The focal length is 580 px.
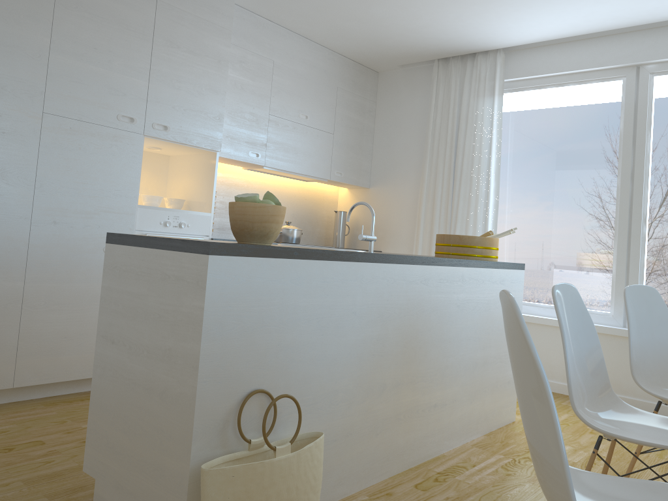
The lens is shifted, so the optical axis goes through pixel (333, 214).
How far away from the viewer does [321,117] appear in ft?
16.6

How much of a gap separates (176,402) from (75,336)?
70.5 inches

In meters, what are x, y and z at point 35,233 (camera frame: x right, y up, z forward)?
(-1.58, -0.10, 3.06)

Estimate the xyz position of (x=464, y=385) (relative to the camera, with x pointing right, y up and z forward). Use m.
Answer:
(0.67, -0.88, 2.97)

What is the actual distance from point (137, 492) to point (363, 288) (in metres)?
1.05

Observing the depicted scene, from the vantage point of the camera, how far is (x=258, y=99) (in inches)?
177

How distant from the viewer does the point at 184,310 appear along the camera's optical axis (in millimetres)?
1756

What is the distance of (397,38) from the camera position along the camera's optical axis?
475 centimetres

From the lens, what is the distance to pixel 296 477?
5.92ft

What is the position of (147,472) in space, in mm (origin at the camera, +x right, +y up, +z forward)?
(-584, -808, 1804)

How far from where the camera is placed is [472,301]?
3014 millimetres

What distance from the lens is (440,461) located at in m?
2.70

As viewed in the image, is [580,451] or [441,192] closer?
[580,451]

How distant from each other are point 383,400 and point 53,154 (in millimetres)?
2167

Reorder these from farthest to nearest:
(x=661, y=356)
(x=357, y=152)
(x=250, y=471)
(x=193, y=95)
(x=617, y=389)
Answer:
1. (x=357, y=152)
2. (x=617, y=389)
3. (x=193, y=95)
4. (x=661, y=356)
5. (x=250, y=471)

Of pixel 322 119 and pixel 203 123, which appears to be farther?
pixel 322 119

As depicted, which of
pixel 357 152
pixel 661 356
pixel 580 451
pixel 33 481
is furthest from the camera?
pixel 357 152

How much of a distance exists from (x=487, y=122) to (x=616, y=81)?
1000 mm

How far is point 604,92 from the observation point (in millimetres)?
4407

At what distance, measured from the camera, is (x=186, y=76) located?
12.3ft

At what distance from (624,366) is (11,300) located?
3911 mm

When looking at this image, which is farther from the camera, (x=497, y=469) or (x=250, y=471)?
(x=497, y=469)

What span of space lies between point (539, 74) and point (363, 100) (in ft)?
5.36
